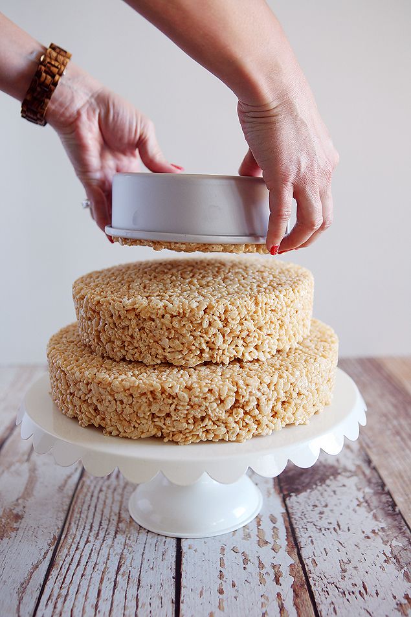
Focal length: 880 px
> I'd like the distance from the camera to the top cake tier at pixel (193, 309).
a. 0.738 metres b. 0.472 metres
a
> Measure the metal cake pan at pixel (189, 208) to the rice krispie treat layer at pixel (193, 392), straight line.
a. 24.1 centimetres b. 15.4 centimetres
b
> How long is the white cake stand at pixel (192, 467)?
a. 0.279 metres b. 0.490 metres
a
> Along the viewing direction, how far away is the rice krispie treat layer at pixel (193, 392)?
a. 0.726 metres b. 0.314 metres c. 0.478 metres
a
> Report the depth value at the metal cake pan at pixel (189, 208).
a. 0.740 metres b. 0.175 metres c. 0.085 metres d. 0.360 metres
a
